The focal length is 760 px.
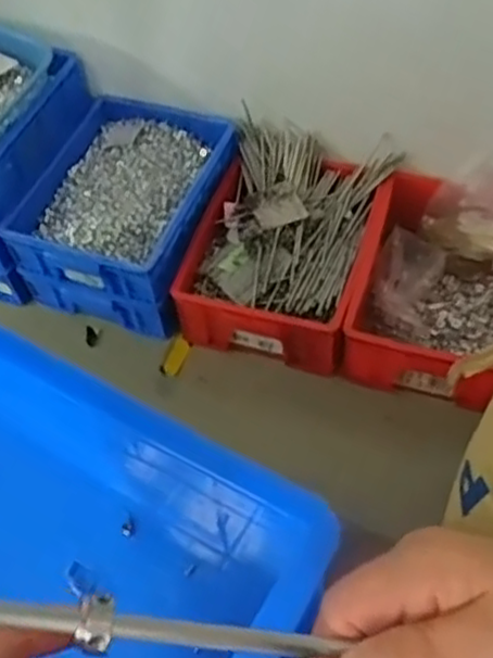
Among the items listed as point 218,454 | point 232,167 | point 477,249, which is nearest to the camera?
point 218,454

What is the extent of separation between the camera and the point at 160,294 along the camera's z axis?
138.4cm

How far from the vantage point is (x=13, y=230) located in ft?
4.695

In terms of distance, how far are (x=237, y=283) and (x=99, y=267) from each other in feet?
0.837

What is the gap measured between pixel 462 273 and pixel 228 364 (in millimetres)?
490

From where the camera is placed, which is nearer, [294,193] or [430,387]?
[430,387]

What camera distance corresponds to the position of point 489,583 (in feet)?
0.893

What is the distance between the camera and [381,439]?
52.96 inches

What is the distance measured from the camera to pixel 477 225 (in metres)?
1.541

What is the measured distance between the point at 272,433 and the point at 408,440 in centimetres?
24.5

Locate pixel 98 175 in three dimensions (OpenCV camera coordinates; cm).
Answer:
(-30.0, -31.1, 155.1)

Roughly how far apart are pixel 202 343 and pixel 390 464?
1.380 feet

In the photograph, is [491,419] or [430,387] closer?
[491,419]

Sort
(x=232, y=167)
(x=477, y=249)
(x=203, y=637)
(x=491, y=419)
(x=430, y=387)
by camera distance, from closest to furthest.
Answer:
(x=203, y=637) < (x=491, y=419) < (x=430, y=387) < (x=477, y=249) < (x=232, y=167)

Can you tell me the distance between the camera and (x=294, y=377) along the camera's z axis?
1405 millimetres

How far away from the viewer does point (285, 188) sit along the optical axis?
1490 millimetres

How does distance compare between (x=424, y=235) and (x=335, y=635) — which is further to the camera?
(x=424, y=235)

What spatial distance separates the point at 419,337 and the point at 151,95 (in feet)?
2.889

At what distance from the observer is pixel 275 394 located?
139.5 cm

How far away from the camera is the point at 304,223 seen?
1.443m

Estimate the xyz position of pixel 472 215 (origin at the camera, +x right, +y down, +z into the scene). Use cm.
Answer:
(45.3, -22.7, 151.4)

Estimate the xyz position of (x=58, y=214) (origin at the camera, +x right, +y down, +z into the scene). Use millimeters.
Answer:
(-363, -221, 1481)
